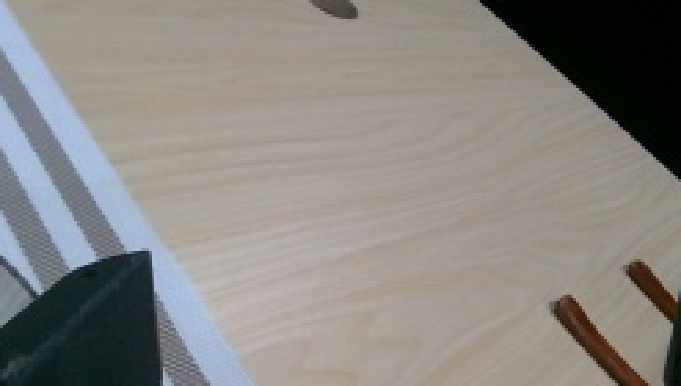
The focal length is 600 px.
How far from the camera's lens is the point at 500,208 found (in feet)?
1.238

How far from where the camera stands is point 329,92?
0.390 metres

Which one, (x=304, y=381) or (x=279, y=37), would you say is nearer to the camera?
(x=304, y=381)

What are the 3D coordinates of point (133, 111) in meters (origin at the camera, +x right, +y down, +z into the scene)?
(-0.100, -0.039, 0.297)

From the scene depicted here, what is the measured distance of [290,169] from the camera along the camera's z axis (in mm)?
316

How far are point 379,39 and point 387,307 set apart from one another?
272 mm

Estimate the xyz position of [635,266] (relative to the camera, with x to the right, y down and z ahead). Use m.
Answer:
(0.194, 0.048, 0.384)

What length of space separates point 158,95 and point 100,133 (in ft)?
0.155

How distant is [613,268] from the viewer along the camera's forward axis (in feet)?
1.254

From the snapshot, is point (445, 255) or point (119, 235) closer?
point (119, 235)

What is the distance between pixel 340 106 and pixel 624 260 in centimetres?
21.7

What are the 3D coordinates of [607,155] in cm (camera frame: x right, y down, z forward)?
(23.2, -3.2, 51.4)

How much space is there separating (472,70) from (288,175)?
10.67 inches

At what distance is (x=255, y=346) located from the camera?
0.227m

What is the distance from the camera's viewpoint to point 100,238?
23.4 centimetres

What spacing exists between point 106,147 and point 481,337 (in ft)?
0.636

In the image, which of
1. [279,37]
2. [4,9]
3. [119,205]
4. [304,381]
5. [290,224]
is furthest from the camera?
[279,37]

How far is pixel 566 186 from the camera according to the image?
437 millimetres

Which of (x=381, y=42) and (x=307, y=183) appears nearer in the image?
(x=307, y=183)

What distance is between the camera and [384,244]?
11.97 inches

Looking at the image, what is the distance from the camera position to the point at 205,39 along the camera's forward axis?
14.66 inches

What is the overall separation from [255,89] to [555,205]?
0.216 meters

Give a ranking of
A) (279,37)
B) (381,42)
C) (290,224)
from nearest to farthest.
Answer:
1. (290,224)
2. (279,37)
3. (381,42)
